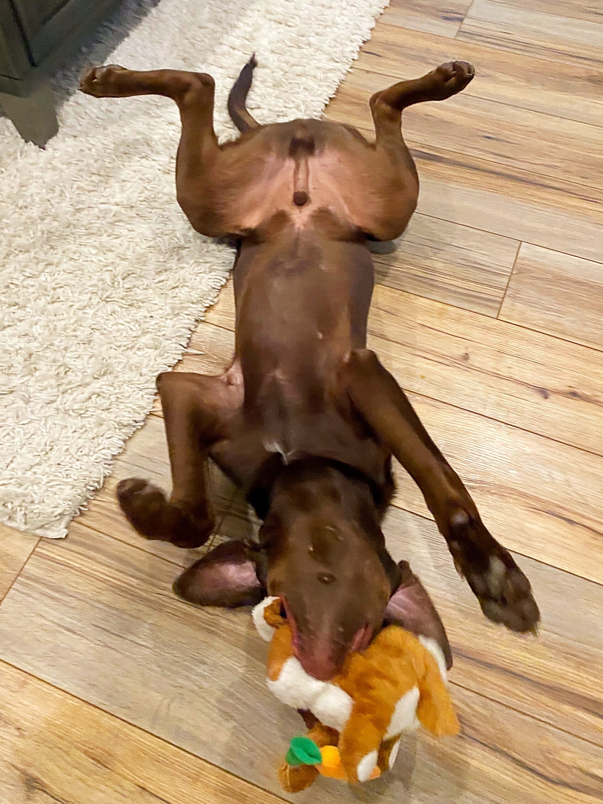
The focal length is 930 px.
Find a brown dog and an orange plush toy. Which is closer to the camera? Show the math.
Brown dog: pixel (308, 378), depth ≈ 125.6 cm
Orange plush toy: pixel (356, 702), depth ≈ 101.2 cm
Depths: 101.2 < 125.6
Answer: orange plush toy
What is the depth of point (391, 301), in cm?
152.3
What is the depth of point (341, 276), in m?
1.32
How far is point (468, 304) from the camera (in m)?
1.52
